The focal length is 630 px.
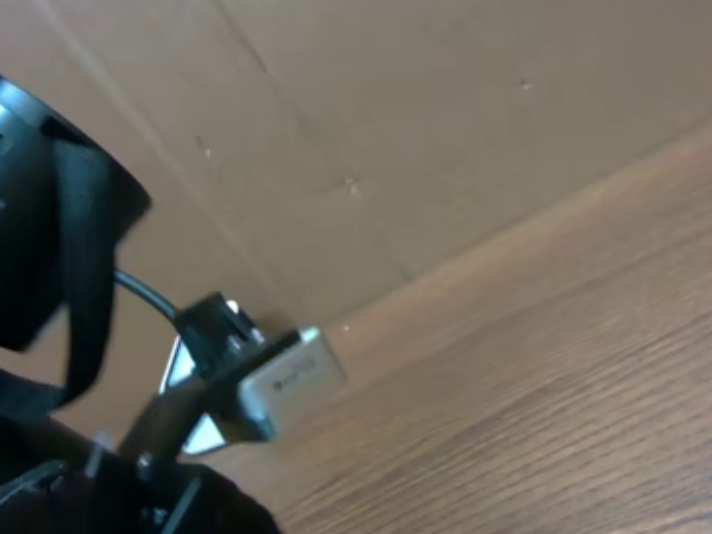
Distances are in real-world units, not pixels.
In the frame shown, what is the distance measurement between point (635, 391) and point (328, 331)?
38.8cm

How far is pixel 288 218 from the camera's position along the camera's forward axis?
26.01 inches

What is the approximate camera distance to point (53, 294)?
0.180m

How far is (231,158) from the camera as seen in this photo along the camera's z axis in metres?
0.640

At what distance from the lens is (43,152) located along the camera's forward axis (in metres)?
0.170

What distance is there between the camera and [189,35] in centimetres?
58.9

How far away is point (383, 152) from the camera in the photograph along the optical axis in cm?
60.8

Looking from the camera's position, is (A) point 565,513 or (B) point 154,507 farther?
(A) point 565,513

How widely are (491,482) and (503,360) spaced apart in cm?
11.0

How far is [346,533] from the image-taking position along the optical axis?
39.7cm

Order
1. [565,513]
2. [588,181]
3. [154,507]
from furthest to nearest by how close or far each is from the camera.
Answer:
[588,181] → [565,513] → [154,507]

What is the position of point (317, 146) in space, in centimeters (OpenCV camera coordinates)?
(-3.6, -11.7, 61.8)

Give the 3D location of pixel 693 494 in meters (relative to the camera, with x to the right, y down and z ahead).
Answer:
(0.152, 0.103, 0.269)

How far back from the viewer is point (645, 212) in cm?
48.5

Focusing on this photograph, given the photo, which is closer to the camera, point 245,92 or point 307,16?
point 307,16

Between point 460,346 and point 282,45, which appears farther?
point 282,45

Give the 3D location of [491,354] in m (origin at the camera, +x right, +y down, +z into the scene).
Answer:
(0.101, 0.065, 0.459)

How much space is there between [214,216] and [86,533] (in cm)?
59.2

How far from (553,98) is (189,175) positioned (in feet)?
1.204

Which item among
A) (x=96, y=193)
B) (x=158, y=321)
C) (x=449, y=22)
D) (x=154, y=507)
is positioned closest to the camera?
(x=96, y=193)

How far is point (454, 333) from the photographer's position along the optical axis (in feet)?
1.700

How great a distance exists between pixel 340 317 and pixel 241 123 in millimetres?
227

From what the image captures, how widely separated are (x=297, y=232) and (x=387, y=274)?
104 millimetres
